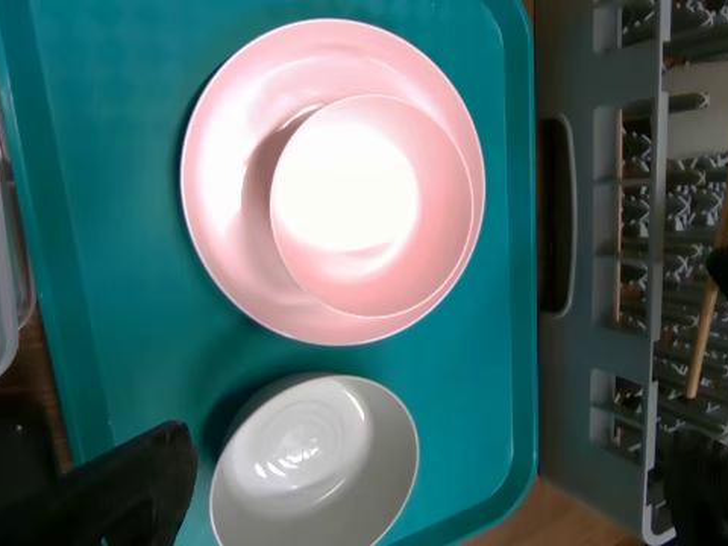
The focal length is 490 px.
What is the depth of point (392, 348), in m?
0.34
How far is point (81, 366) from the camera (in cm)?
24.2
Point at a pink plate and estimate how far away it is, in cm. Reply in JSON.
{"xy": [320, 61], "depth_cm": 28.0}
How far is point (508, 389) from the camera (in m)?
0.40
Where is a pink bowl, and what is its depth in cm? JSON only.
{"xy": [372, 211], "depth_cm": 31.1}
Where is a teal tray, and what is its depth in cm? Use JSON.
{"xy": [105, 61], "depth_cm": 23.7}
